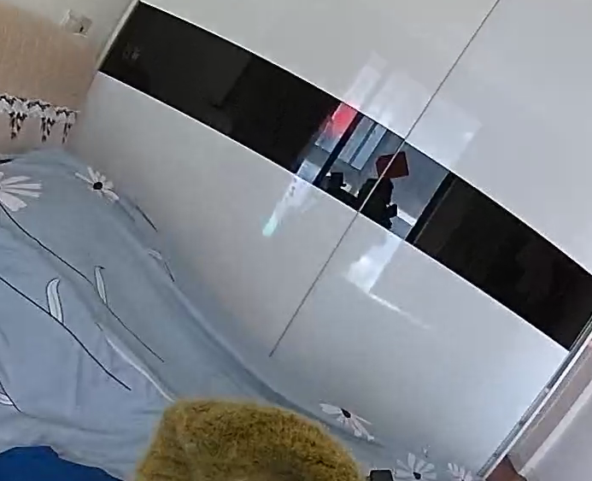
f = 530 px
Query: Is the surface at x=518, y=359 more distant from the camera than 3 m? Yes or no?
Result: No.
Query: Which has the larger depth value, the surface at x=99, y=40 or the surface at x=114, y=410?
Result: Of the surface at x=99, y=40 and the surface at x=114, y=410, the one sitting further away is the surface at x=99, y=40.
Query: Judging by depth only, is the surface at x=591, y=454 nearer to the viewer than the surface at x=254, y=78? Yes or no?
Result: No.
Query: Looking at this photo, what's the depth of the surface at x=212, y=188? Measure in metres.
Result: The image puts the surface at x=212, y=188 at a depth of 1.73 m.
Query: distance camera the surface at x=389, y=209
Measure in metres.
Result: In camera coordinates, the surface at x=389, y=209 has a depth of 1.73 m.
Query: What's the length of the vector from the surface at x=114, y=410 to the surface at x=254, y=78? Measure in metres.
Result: The distance separating the surface at x=114, y=410 and the surface at x=254, y=78 is roughly 1.18 m.
